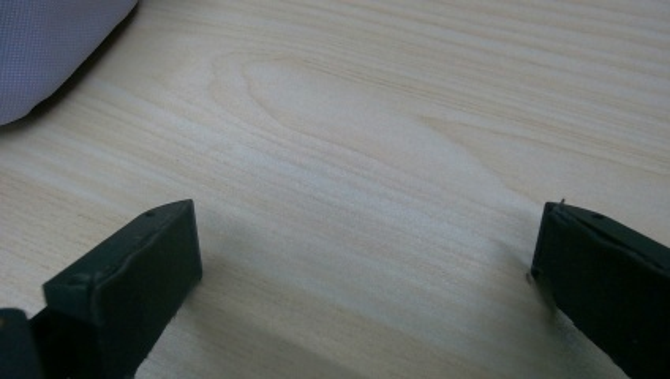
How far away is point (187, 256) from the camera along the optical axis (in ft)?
0.250

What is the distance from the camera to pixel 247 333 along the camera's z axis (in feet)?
0.298

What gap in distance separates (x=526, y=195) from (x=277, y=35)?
4.48 inches

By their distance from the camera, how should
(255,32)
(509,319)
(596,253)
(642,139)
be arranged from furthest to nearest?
(255,32), (642,139), (509,319), (596,253)

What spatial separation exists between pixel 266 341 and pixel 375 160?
6.4 cm

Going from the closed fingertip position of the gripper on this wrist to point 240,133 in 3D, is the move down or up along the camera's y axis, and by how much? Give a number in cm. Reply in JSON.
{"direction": "up", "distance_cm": 2.8}

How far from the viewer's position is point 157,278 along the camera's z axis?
64 millimetres

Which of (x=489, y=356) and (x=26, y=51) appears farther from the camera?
(x=26, y=51)

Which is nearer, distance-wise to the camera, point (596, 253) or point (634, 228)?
point (596, 253)

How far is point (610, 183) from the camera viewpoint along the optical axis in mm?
109

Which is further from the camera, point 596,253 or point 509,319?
point 509,319

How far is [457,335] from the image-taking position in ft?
0.295

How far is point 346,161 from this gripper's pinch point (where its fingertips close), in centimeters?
1.9

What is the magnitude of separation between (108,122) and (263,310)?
3.56 inches

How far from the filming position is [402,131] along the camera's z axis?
0.120m

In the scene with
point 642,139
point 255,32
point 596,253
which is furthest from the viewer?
point 255,32

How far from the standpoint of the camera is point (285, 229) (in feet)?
0.342

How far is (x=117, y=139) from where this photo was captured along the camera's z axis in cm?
12.0

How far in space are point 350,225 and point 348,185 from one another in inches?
0.54

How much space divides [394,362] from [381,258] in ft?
0.090

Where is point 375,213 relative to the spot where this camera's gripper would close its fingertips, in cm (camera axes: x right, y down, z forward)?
(0.4, -0.1, -0.6)

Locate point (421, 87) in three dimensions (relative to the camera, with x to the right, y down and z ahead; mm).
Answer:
(33, -39, 129)

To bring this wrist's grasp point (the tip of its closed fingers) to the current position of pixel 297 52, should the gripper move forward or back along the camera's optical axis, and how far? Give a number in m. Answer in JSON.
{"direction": "forward", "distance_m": 0.027}

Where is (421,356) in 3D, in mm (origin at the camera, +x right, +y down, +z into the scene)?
(23, 43, 88)

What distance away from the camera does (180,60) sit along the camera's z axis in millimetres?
138

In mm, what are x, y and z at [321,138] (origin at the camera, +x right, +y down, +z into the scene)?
(-4, -18, 120)
